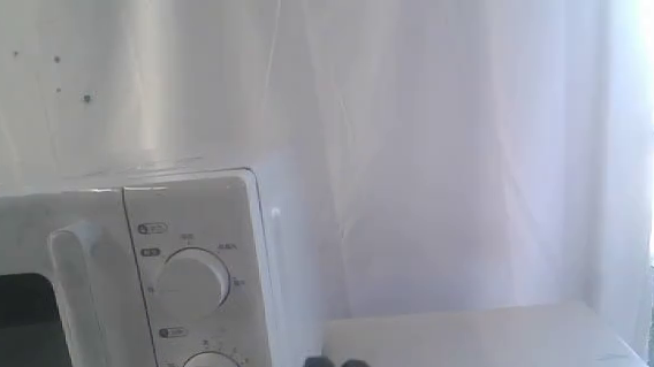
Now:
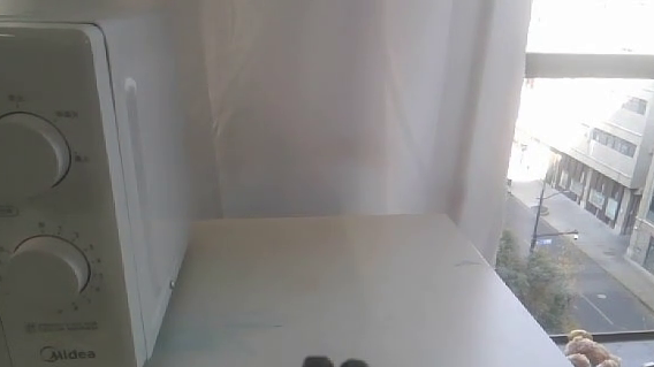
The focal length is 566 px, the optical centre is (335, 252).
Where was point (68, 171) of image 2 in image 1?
[228, 295]
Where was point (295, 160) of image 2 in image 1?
[419, 257]
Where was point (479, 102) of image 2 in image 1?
[607, 186]
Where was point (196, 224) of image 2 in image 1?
[328, 325]
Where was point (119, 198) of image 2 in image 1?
[269, 314]
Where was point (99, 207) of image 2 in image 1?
[253, 324]
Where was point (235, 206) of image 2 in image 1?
[363, 305]
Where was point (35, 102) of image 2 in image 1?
[202, 239]
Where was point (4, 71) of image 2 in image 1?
[178, 216]
